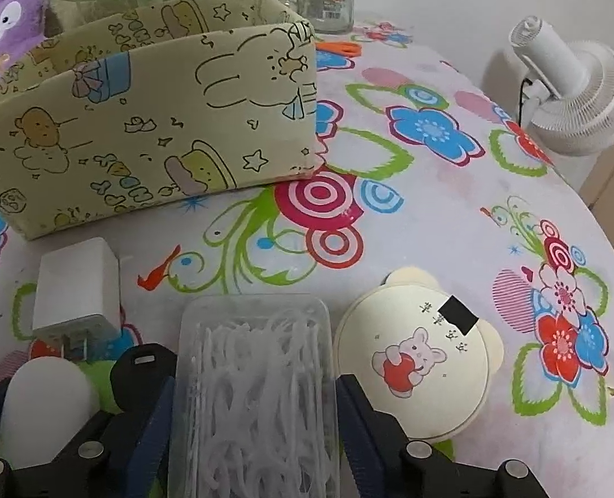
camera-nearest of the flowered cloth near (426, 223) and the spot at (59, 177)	The spot at (59, 177)
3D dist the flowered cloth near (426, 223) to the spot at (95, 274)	177 mm
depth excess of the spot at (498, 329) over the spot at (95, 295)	24 mm
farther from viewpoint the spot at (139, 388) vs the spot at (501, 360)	The spot at (501, 360)
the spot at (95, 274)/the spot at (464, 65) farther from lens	The spot at (464, 65)
